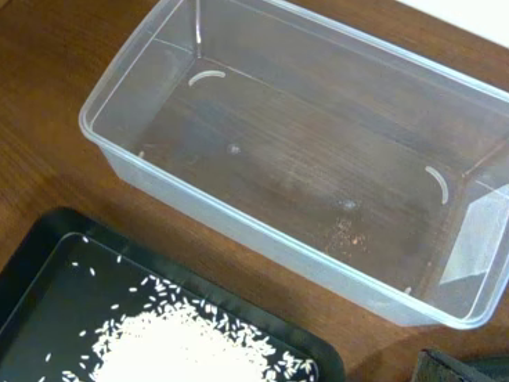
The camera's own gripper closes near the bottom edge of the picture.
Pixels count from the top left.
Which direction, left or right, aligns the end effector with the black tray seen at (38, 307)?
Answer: left
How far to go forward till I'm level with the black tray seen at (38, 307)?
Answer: roughly 9.5 in
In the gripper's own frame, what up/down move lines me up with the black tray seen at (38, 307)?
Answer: 6.6 in down
